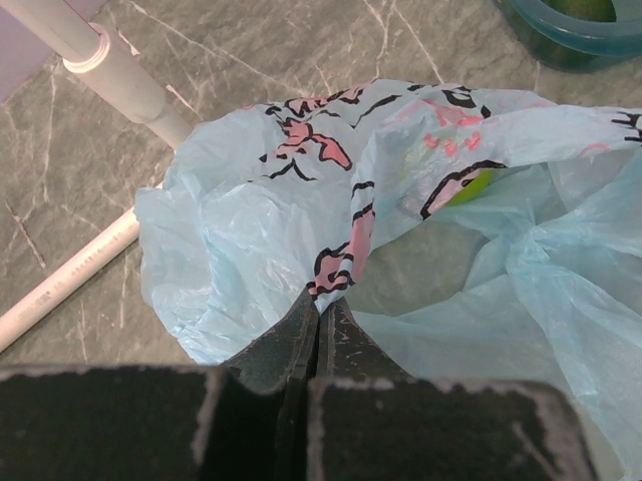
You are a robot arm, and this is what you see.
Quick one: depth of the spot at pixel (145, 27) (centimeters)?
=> 50.8 cm.
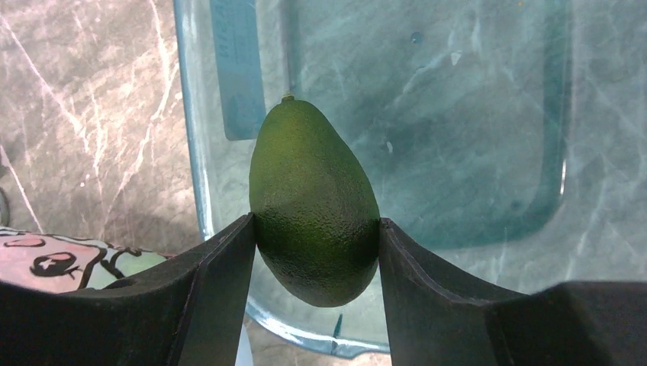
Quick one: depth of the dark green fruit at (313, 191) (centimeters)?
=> 13.0 cm.
